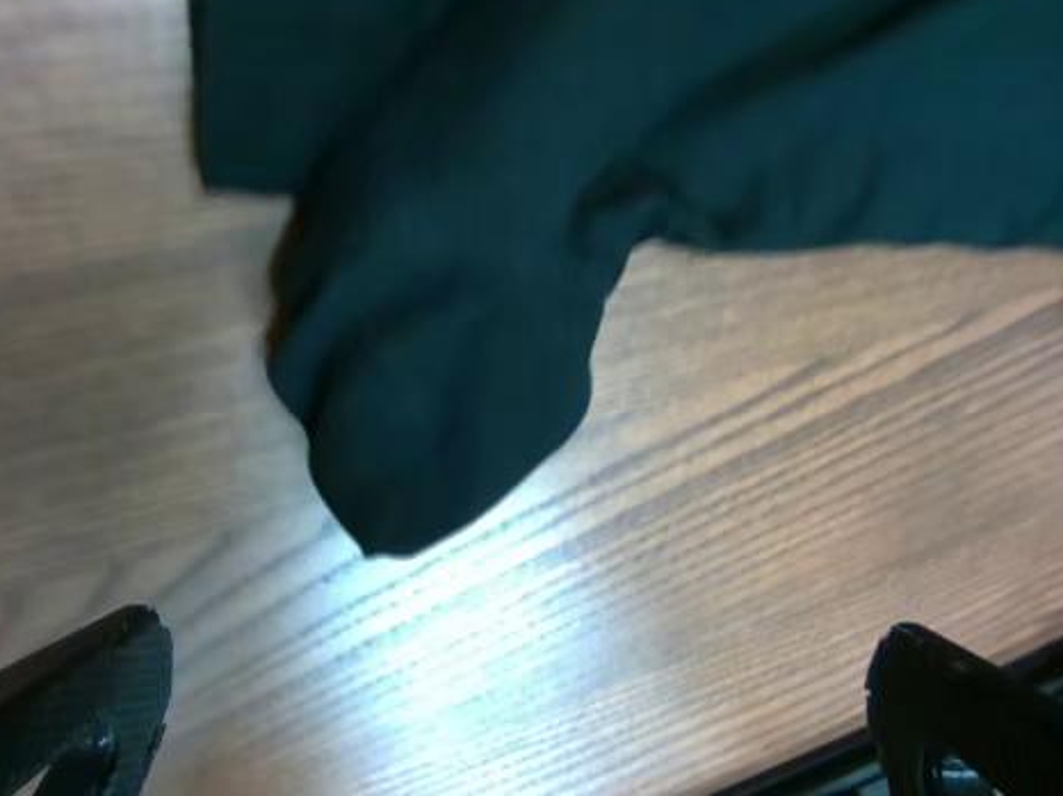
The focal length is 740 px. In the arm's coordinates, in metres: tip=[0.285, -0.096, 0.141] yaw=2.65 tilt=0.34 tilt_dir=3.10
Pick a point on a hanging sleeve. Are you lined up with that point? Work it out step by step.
Hanging sleeve: pixel (443, 386)
Going straight down, the gripper lands at: (376, 356)
Error right in the picture: about 0.021 m
Error up in the picture: about -0.012 m
Picture right, in the arm's axes = (cos(yaw), sin(yaw)) = (cos(2.65), sin(2.65)) = (-0.882, 0.472)
Picture up, in the arm's axes = (-sin(yaw), cos(yaw)) = (-0.472, -0.882)
Move = error right * picture right + error up * picture up = 0.021 * (-0.882, 0.472) + (-0.012) * (-0.472, -0.882) = (-0.013, 0.020) m
New position = tip + move = (0.285, -0.096) + (-0.013, 0.020) = (0.272, -0.076) m
Distance to move = sqrt((-0.013)^2 + 0.020^2) = 0.024 m
Lined up (within 0.02 m)? 0.024 >= 0.02, so no
